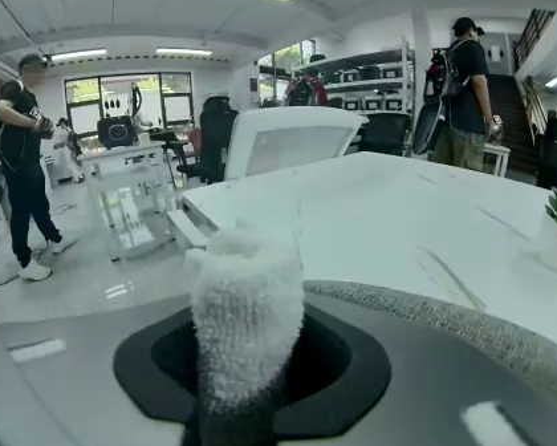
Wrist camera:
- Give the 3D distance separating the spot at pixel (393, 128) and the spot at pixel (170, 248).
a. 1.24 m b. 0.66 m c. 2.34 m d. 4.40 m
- c.
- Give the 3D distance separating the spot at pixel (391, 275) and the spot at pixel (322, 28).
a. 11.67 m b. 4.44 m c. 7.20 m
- b.
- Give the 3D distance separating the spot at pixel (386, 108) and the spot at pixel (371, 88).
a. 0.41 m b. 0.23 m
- a.
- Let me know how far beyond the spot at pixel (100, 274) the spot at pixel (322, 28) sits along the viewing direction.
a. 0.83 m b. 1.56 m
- b.
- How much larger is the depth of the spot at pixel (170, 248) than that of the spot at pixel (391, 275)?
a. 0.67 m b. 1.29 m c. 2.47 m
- b.
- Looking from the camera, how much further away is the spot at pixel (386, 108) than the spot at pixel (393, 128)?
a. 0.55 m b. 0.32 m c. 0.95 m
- a.
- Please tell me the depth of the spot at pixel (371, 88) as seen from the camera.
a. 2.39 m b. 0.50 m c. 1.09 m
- a.
